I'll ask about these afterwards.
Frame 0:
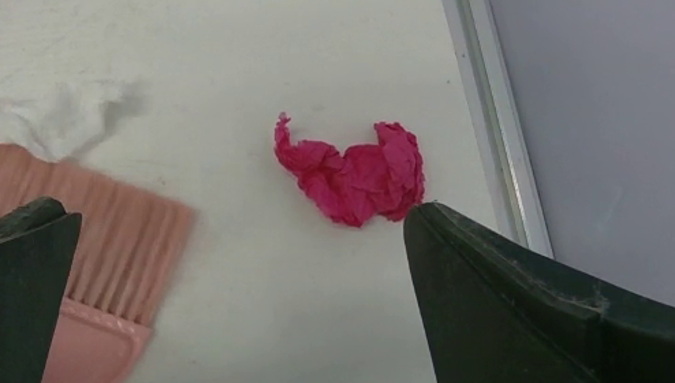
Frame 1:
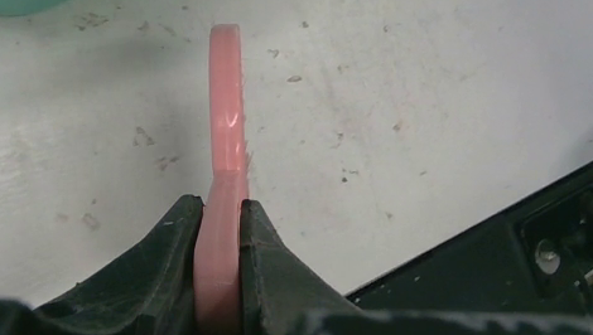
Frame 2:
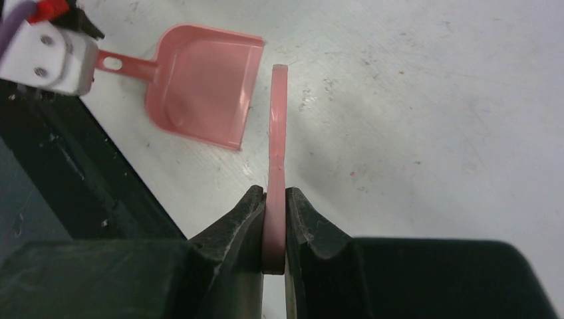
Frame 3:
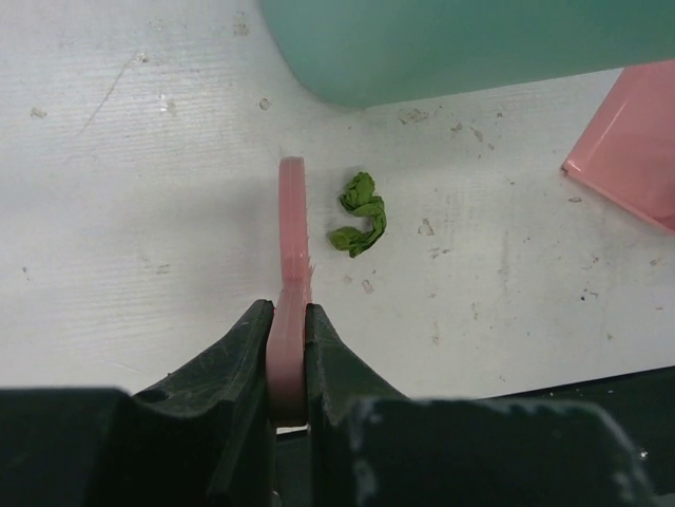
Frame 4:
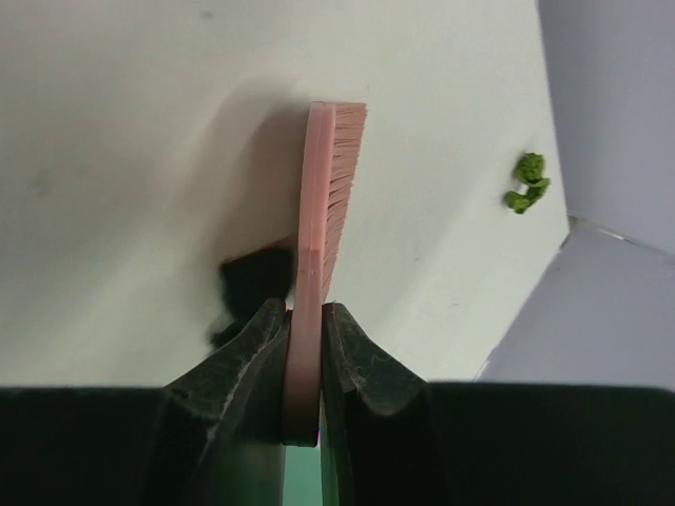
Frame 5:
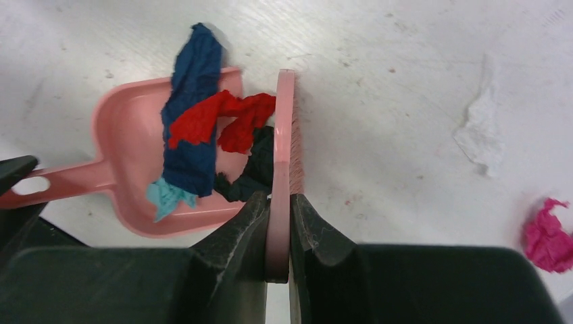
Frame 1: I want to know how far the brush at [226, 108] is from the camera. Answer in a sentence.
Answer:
The estimated depth of the brush at [226, 108] from the camera is 16.7 centimetres.
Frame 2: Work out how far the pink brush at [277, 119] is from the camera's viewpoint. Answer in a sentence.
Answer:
Seen from the camera, the pink brush at [277, 119] lies at a depth of 15.8 centimetres.
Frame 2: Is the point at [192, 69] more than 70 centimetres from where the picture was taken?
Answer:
no
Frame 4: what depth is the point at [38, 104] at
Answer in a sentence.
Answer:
The z-distance from the camera to the point at [38, 104] is 14.2 centimetres.
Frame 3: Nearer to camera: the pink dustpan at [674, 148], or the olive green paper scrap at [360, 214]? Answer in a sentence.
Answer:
Looking at the pink dustpan at [674, 148] and the olive green paper scrap at [360, 214], what sits nearer the lens is the olive green paper scrap.
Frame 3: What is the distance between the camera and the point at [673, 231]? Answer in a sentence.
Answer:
Measured from the camera, the point at [673, 231] is 38.3 centimetres away.
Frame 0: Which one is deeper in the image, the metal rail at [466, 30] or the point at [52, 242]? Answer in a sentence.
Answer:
As for the point at [52, 242] and the metal rail at [466, 30], the farther away is the metal rail at [466, 30].
